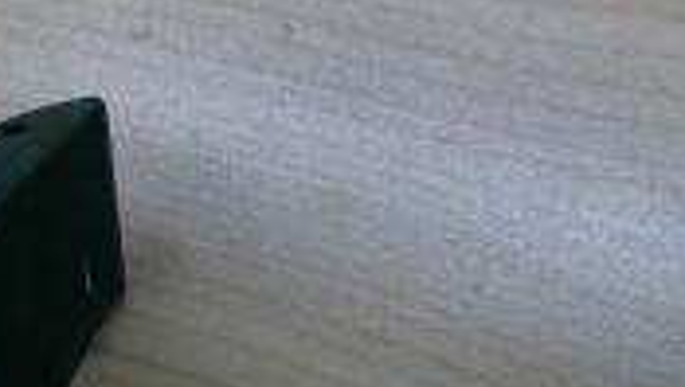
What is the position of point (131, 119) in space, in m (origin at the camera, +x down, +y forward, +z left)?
(-0.010, 0.114, 0.028)

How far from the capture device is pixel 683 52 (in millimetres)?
113

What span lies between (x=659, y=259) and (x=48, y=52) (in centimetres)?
8.5

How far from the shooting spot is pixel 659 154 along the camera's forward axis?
10.8cm

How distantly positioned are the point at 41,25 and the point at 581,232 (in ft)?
0.257

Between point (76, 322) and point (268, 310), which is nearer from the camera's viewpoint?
point (76, 322)

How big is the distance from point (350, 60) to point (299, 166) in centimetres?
1.7

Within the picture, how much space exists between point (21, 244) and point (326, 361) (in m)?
0.041

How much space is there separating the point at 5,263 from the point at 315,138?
0.049 m

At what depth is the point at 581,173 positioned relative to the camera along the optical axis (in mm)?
108

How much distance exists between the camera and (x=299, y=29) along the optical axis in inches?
4.61

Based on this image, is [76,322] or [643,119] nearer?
[76,322]

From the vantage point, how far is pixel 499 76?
113 mm

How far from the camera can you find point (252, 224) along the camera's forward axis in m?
0.108

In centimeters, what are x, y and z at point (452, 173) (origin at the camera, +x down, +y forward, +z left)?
(-0.3, 10.8, -1.4)

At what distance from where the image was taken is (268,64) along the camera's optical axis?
0.116 m

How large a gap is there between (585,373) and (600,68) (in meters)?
0.040

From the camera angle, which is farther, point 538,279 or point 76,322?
point 538,279

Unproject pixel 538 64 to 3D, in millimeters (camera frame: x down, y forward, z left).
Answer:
(-18, 113, -27)

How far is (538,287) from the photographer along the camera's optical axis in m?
0.103

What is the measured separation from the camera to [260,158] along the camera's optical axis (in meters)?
0.111
